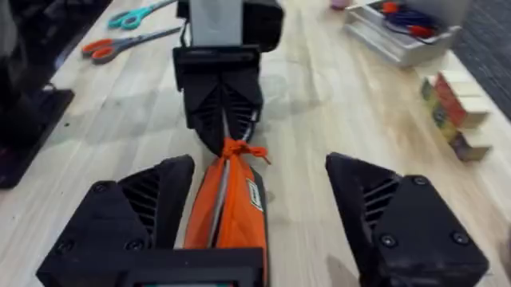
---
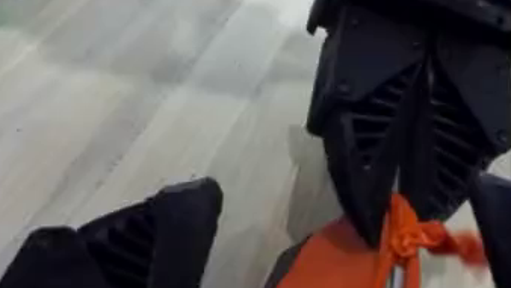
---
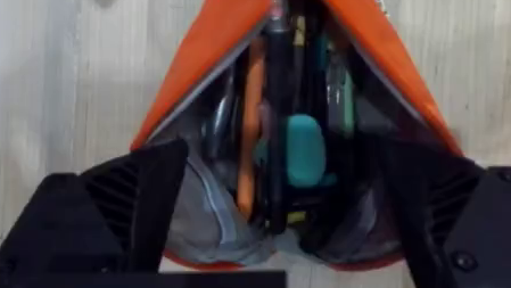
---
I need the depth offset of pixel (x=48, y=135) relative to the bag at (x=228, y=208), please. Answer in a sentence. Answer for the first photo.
The depth gap between the bag at (x=228, y=208) and the farther pixel (x=48, y=135) is 8.2 inches.
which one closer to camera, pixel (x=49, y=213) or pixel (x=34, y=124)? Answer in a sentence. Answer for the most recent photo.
Of pixel (x=49, y=213) and pixel (x=34, y=124), the shallower in depth is pixel (x=49, y=213).
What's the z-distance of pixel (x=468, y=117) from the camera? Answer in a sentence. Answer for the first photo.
The camera sees pixel (x=468, y=117) at a depth of 14.4 inches.
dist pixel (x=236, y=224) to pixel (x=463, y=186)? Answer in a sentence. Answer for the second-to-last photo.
The estimated distance from pixel (x=463, y=186) to pixel (x=236, y=224) is 5.3 inches.
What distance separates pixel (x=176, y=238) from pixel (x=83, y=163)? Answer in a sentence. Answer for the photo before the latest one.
The actual distance between pixel (x=176, y=238) and pixel (x=83, y=163) is close to 7.2 inches.
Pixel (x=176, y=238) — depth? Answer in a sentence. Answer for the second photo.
Measured from the camera, pixel (x=176, y=238) is 6.4 inches away.
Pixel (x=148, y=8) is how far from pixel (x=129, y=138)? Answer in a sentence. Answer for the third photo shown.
As the crow flies, pixel (x=129, y=138) to pixel (x=148, y=8) is 3.5 inches.
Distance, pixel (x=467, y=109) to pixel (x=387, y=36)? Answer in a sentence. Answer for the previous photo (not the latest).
The vector from pixel (x=467, y=109) to pixel (x=387, y=36) has a length of 1.9 inches.
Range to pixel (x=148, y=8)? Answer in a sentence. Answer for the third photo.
Pixel (x=148, y=8) is at a depth of 10.9 inches.
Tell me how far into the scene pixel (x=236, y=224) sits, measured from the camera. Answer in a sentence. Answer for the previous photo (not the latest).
The camera sees pixel (x=236, y=224) at a depth of 12.3 inches.
